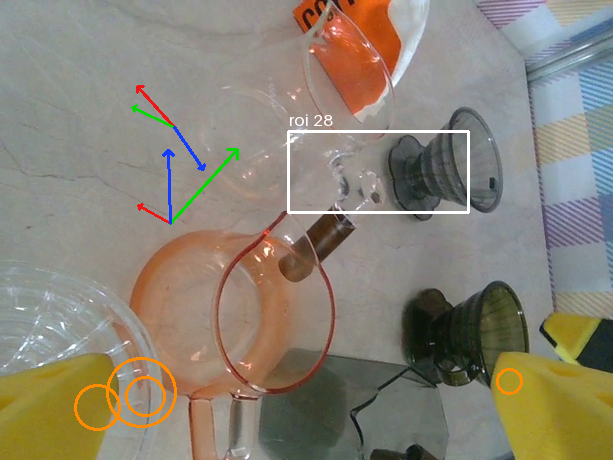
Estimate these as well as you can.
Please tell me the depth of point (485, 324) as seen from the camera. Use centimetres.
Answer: From where the picture was taken, point (485, 324) is about 35.6 centimetres away.
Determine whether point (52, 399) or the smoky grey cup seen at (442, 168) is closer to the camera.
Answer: Depth-wise, of point (52, 399) and the smoky grey cup seen at (442, 168), the nearer is point (52, 399).
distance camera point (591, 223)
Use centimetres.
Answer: The camera is separated from point (591, 223) by 69.4 centimetres.
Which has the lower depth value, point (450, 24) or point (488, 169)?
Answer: Of point (450, 24) and point (488, 169), the camera is closer to point (488, 169).
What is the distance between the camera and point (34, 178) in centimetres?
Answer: The estimated depth of point (34, 178) from the camera is 20.1 centimetres.
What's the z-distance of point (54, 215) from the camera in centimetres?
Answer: The image puts point (54, 215) at a depth of 20.4 centimetres.
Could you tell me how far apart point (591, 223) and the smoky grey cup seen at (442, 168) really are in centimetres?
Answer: The straight-line distance between point (591, 223) and the smoky grey cup seen at (442, 168) is 53.7 centimetres.
